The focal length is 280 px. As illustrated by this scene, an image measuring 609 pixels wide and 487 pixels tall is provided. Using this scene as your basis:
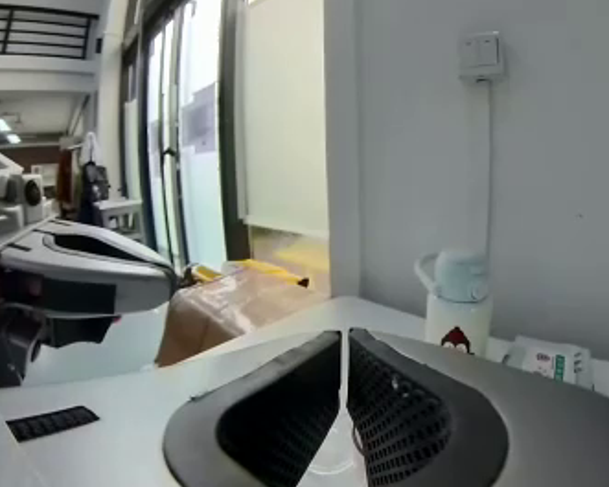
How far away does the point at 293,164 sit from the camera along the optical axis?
123.1cm

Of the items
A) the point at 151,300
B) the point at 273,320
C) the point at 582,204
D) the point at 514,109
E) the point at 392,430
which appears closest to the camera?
the point at 392,430

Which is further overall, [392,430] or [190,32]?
[190,32]

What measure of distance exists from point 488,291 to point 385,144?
39.2 cm

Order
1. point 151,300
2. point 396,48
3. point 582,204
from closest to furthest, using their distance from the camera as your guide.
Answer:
point 151,300, point 582,204, point 396,48

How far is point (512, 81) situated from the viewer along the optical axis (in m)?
0.35

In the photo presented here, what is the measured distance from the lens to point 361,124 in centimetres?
58.8

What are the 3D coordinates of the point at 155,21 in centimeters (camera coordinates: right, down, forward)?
(-155.7, -210.4, 208.3)

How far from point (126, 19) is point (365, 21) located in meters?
4.32

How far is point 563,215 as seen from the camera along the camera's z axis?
0.35m

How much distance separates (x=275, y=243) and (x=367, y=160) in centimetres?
102.3

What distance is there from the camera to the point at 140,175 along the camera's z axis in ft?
8.36

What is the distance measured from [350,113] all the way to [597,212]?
535mm

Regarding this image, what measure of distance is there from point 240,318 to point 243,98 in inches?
48.97

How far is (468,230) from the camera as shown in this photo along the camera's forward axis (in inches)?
19.03

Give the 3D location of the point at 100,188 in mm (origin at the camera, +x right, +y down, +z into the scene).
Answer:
(-2301, -537, 2770)

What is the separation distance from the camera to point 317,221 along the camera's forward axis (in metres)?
1.20

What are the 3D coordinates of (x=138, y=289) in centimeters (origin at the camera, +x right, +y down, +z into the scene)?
(-9.6, 2.9, 15.4)

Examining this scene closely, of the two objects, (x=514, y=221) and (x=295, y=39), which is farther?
(x=295, y=39)

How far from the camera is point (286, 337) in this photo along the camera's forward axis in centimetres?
50.8

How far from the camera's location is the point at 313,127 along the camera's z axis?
1100mm

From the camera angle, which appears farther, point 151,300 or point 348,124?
point 348,124

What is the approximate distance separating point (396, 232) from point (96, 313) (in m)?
0.56
